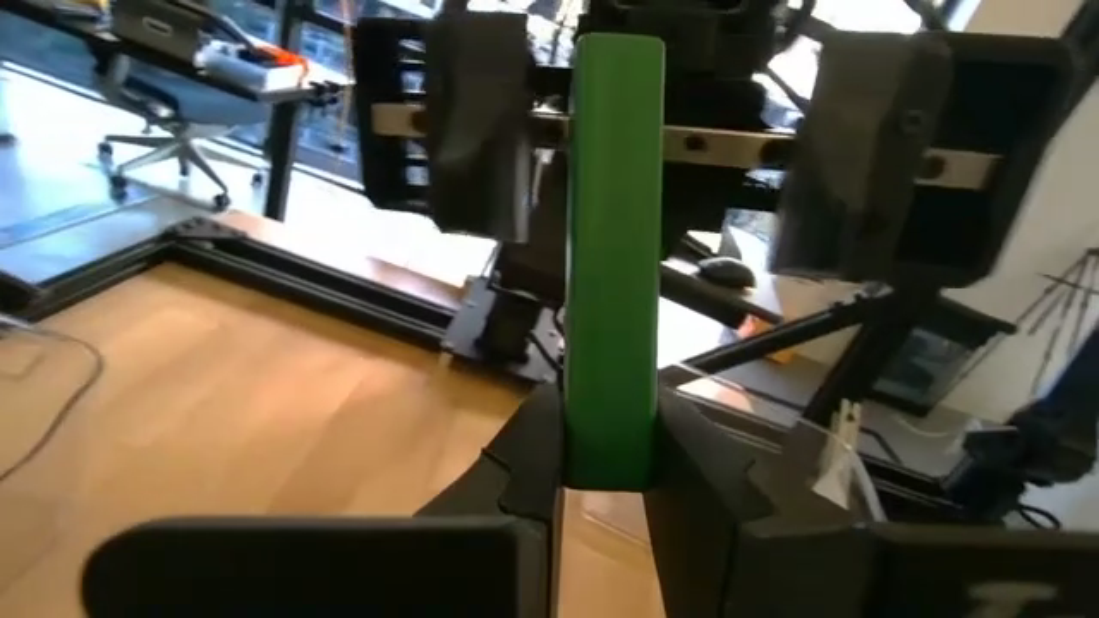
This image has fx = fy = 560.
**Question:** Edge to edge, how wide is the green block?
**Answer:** about 0.015 m

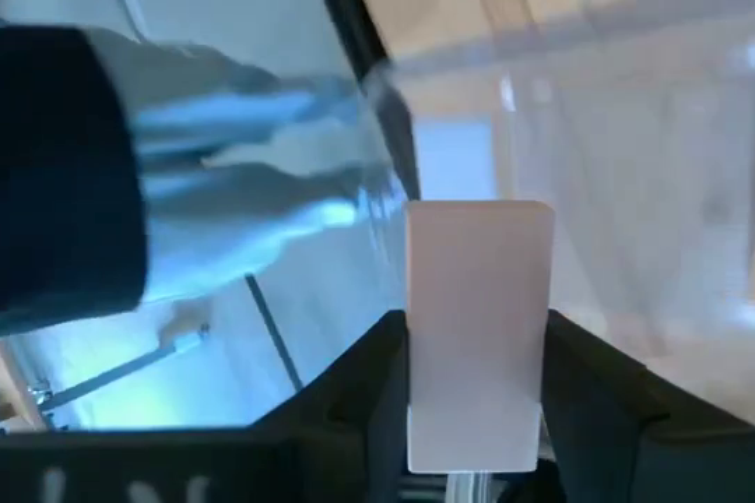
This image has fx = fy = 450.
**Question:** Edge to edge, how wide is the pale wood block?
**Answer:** about 0.027 m

